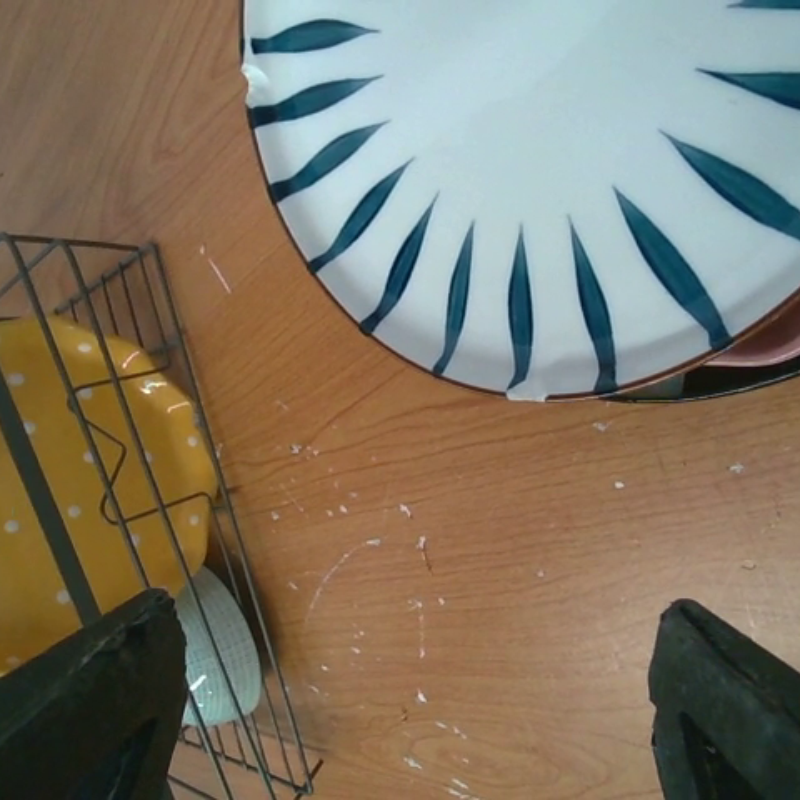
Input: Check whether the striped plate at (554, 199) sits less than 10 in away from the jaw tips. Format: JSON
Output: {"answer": true}
